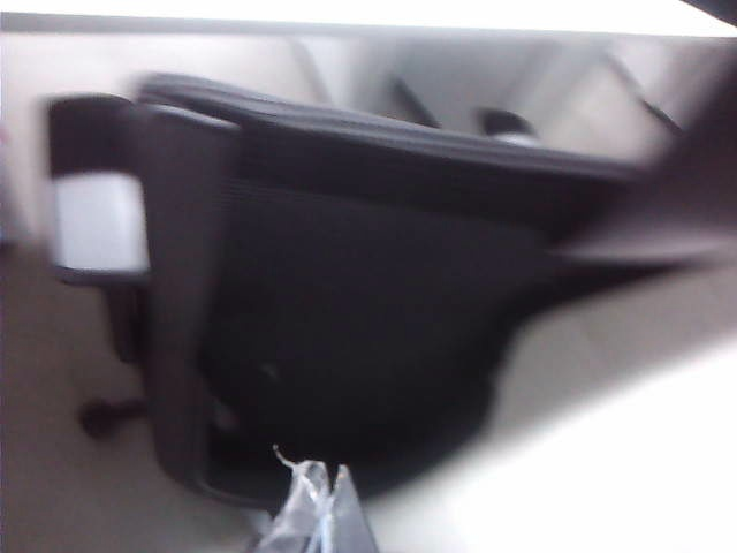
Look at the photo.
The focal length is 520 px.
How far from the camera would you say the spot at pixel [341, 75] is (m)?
1.54
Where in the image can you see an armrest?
[98, 220]
